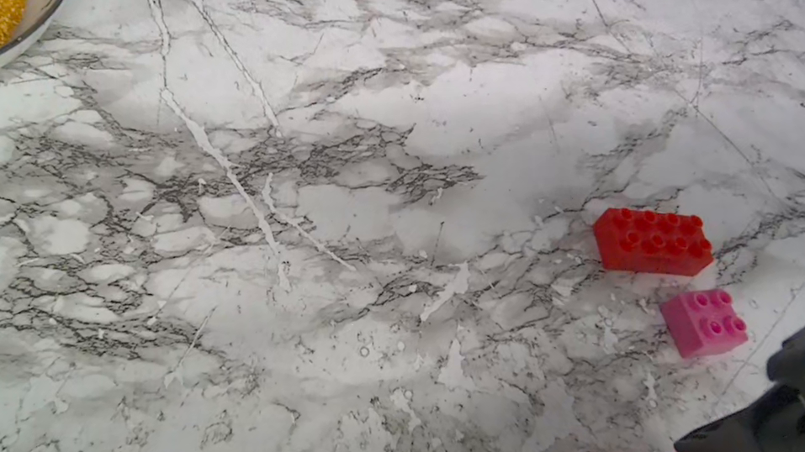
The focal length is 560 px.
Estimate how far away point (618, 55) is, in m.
0.448
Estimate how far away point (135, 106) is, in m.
0.347
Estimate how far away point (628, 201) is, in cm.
37.4
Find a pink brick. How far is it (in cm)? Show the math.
Position in the image: (703, 323)
Edge pixels: (672, 336), (732, 310)
Size in the image = sqrt((732 - 672)^2 + (336 - 310)^2) = 65 px
True size ≈ 3.6 cm
Distance from the camera = focal length * true size / size in the image = 560 * 3.6 / 65 = 31.0 cm
